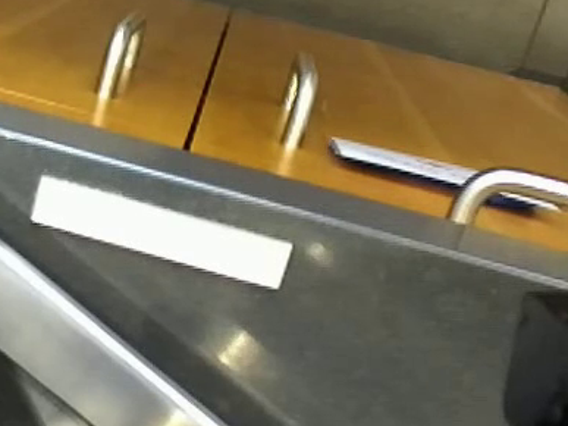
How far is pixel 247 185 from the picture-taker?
33.3 cm

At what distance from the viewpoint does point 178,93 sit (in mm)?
586

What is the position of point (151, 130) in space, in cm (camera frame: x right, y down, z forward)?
(-6.0, -3.8, 48.9)

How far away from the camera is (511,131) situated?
758mm

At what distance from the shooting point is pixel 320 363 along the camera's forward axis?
33.7cm

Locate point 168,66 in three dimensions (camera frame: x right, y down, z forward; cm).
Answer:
(-7.1, -8.9, 65.9)

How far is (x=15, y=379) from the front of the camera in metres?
0.287

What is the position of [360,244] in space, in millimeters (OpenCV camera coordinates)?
(21, 9, 327)

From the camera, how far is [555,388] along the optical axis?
0.162m

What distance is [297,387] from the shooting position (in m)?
0.340

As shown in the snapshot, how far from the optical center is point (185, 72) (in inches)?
25.76

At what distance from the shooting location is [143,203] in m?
0.325

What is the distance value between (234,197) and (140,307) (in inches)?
1.82
